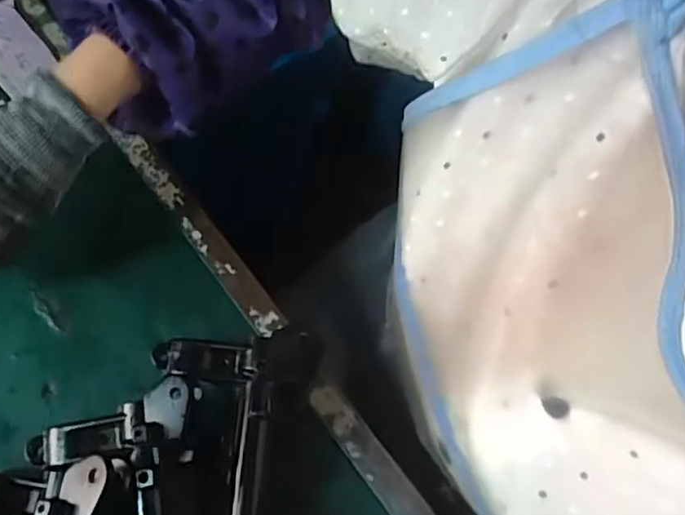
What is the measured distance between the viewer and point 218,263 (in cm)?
37.2

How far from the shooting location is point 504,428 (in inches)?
10.73

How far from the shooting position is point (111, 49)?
0.287 m

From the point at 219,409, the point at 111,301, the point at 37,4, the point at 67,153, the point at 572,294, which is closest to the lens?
the point at 572,294

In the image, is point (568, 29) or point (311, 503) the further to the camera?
point (311, 503)

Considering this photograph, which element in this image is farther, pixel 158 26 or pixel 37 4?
pixel 37 4

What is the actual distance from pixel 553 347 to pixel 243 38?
0.205 metres

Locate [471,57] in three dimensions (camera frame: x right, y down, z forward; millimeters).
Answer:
(50, -81, 251)

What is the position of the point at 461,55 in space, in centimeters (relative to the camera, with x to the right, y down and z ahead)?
(4.6, -8.1, 25.0)

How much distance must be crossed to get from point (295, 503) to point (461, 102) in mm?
220

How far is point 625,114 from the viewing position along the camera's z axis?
21.3 centimetres

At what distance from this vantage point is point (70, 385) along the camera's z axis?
12.87 inches

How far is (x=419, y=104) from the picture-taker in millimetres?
277

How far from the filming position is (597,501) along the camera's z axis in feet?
0.807

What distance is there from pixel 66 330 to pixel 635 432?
0.277 metres

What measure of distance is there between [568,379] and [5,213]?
0.822ft

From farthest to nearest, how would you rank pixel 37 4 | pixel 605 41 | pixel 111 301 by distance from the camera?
1. pixel 37 4
2. pixel 111 301
3. pixel 605 41

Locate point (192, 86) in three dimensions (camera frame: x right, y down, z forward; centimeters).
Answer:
(-7.5, -8.6, 29.0)

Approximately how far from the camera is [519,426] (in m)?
0.268

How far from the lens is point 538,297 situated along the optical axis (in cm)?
25.2

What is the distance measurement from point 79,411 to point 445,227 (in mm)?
219

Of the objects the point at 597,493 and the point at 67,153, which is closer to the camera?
the point at 597,493
